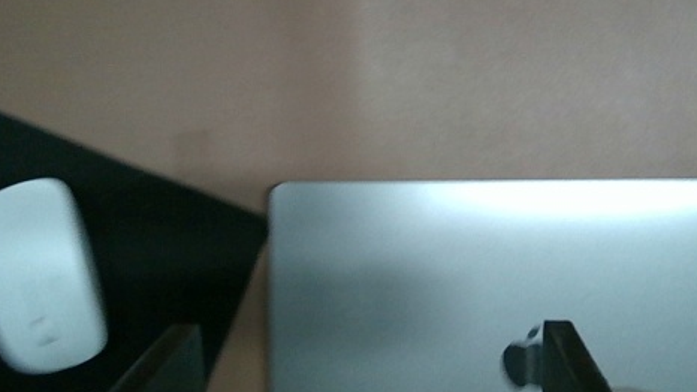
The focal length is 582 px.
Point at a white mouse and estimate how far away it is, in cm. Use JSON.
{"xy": [35, 271], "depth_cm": 32.6}
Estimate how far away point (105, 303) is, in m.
0.349
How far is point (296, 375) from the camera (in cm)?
34.5
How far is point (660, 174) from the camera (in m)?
0.364
